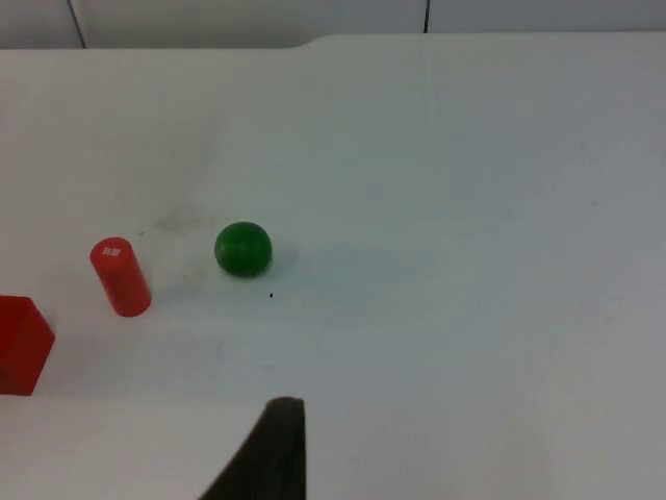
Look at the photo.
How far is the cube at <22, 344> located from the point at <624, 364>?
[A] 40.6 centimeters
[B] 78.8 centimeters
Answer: A
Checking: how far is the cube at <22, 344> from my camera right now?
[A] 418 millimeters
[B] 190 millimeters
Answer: A
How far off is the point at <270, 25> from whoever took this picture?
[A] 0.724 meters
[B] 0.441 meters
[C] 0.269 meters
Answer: A
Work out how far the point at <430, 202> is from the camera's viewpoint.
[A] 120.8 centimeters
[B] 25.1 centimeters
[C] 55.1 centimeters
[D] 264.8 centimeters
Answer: C
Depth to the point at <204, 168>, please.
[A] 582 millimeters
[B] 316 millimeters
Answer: A
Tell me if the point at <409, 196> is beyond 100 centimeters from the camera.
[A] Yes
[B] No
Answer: B
